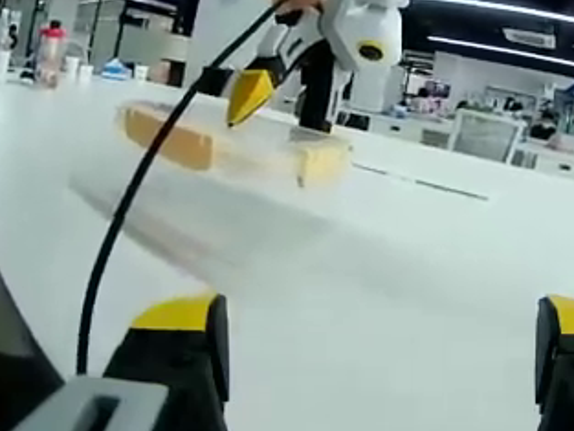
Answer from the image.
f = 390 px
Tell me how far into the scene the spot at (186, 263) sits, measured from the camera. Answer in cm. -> 26.1 cm.
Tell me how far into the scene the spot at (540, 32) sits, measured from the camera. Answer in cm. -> 392.5 cm.
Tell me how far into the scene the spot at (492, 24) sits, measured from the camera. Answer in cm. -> 422.7 cm.
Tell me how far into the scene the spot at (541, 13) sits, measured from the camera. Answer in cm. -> 364.0 cm.
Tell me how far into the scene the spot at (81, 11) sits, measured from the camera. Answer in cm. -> 512.2 cm.
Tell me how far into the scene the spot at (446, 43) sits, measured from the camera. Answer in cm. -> 476.4 cm.
